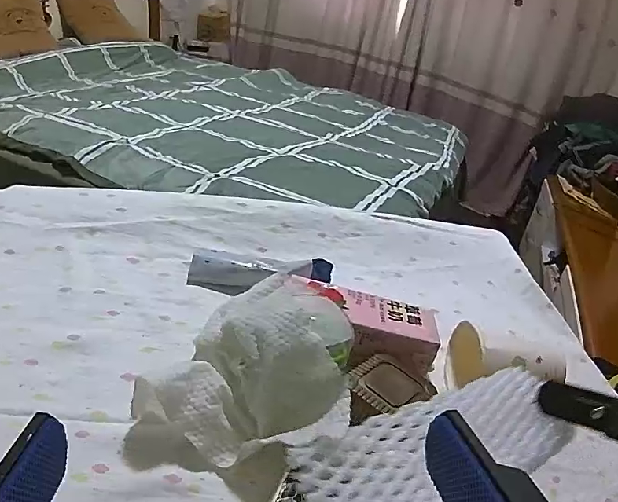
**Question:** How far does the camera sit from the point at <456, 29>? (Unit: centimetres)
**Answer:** About 281.8 centimetres.

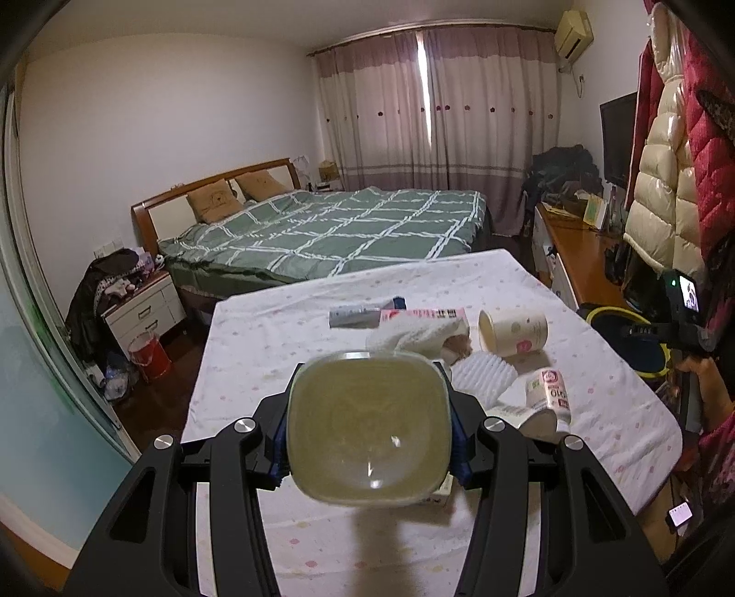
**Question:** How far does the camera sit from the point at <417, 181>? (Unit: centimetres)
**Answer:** About 302.2 centimetres.

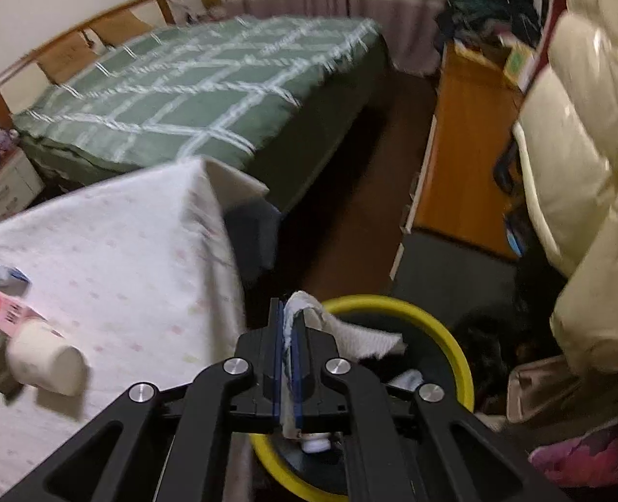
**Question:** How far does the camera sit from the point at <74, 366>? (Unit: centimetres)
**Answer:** About 20.9 centimetres.

